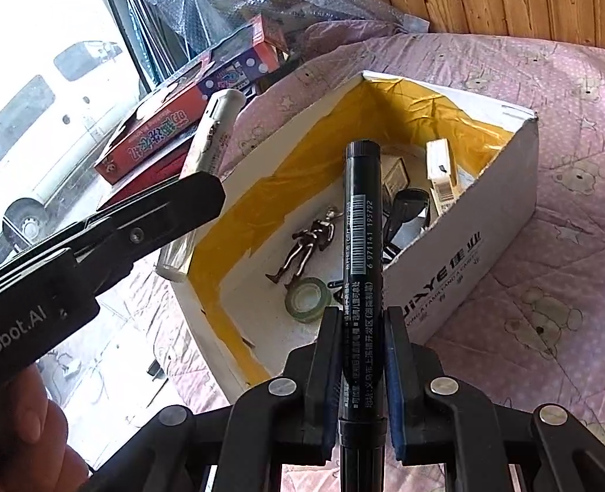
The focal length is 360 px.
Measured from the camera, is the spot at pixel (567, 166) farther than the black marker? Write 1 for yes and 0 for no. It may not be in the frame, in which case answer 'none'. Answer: 1
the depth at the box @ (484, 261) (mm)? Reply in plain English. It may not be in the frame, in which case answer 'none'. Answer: The box @ (484, 261) sits 276 millimetres from the camera.
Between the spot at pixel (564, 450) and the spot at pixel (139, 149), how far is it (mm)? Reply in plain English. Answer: Taking depth into account, the spot at pixel (139, 149) and the spot at pixel (564, 450) are 815 millimetres apart.
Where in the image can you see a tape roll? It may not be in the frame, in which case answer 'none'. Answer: (310, 299)
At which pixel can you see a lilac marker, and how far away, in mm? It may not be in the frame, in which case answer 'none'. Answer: none
